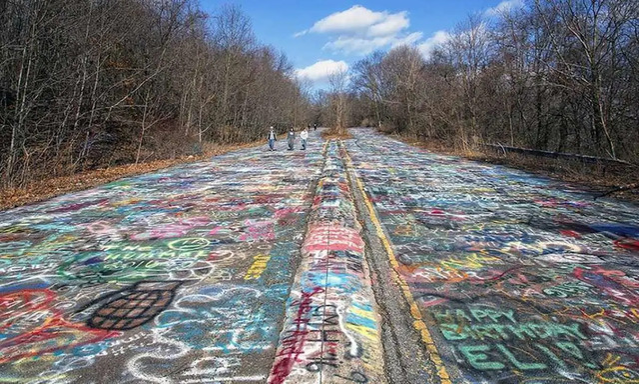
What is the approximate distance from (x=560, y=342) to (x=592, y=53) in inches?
589

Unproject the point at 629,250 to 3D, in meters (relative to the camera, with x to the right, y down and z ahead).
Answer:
(4.30, 0.81, 5.91)

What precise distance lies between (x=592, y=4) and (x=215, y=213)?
14.6 meters

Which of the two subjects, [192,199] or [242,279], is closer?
[242,279]

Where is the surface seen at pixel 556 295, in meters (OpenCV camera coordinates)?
(2.44, 1.06, 4.39)

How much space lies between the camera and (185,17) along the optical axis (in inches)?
1014

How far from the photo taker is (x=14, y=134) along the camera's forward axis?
12.9m

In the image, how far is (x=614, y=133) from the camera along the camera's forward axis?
1745 centimetres

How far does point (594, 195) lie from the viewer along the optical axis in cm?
1038

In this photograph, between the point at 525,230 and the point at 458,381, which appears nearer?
the point at 458,381

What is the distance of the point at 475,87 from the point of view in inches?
1126

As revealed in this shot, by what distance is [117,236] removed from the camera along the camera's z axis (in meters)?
6.90

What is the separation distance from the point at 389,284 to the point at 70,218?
261 inches

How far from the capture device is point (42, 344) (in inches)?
134

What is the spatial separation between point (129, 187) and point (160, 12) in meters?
15.7

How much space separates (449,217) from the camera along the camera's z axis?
326 inches

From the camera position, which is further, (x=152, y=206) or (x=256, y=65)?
(x=256, y=65)

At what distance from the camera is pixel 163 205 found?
961 centimetres

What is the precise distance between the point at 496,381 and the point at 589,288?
2.37 metres

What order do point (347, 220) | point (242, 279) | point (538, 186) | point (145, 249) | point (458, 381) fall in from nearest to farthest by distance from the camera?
point (458, 381)
point (242, 279)
point (145, 249)
point (347, 220)
point (538, 186)

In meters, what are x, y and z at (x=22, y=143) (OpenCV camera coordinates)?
(-9.21, -1.50, 13.21)

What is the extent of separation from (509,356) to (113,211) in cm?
819

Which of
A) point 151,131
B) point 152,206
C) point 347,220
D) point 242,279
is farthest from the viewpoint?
point 151,131
